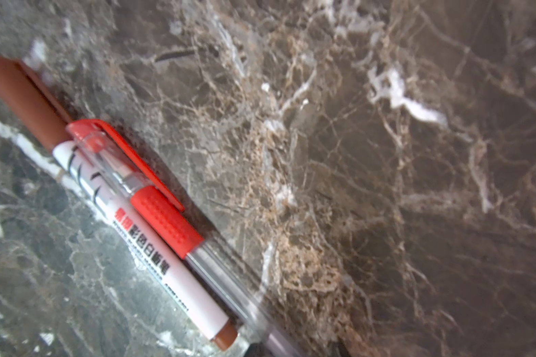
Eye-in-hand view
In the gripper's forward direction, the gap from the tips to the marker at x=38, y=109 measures 3.6 cm.
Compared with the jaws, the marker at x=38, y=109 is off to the left.
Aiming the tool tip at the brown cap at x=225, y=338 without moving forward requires 2.7 cm left and 0.0 cm down.
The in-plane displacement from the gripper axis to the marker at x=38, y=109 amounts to 9.9 cm left and 7.8 cm up.
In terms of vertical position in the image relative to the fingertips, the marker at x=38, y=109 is further up.
